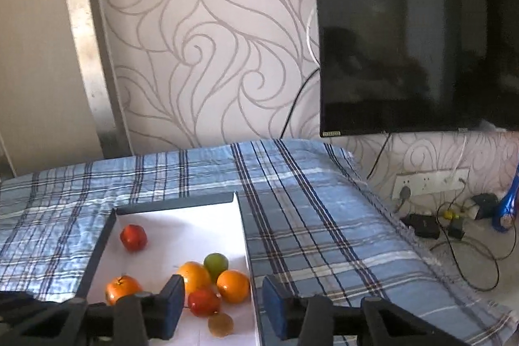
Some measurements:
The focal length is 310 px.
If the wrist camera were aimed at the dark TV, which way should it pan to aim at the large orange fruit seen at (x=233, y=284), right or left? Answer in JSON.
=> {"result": "left"}
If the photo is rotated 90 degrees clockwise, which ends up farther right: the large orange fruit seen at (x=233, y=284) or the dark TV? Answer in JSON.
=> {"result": "the dark TV"}
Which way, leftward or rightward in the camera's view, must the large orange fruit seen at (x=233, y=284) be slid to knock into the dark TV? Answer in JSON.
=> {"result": "rightward"}
